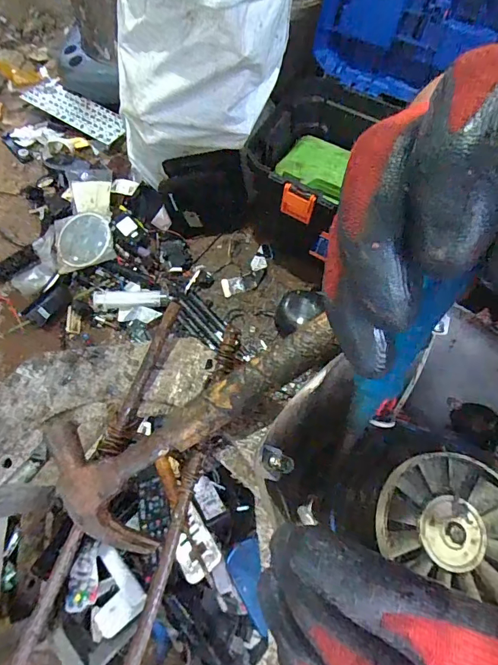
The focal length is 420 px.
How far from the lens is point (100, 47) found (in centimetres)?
96.8

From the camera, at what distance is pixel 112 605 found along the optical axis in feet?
1.989

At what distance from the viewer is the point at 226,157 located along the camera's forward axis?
73.2 cm

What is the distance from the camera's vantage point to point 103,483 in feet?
1.182

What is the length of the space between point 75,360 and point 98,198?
53.8 cm

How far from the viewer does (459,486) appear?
0.217 m

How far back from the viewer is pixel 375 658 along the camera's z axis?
0.477 feet

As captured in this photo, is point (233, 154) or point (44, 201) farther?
point (44, 201)

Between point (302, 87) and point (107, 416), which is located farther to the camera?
point (302, 87)

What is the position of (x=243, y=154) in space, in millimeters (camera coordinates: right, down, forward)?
(-10, -315, 723)

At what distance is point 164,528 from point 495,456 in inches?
19.12

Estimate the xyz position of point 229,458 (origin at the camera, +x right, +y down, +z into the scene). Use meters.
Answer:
(-0.018, 0.110, 0.381)

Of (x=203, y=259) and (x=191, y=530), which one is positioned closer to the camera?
(x=191, y=530)

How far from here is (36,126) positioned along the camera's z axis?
3.181ft

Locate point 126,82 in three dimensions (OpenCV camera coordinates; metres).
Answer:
(-0.203, -0.415, 0.660)

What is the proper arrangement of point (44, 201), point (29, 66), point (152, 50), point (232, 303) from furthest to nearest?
point (29, 66) → point (44, 201) → point (232, 303) → point (152, 50)

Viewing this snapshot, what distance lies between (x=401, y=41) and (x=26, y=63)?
978 millimetres

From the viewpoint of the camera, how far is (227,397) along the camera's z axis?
347mm

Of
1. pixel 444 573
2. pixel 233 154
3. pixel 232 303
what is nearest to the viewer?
pixel 444 573

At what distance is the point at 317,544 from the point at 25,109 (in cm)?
120.5

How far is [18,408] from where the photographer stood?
39.8cm

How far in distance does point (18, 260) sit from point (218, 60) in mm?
555

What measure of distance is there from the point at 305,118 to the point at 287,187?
0.815 feet
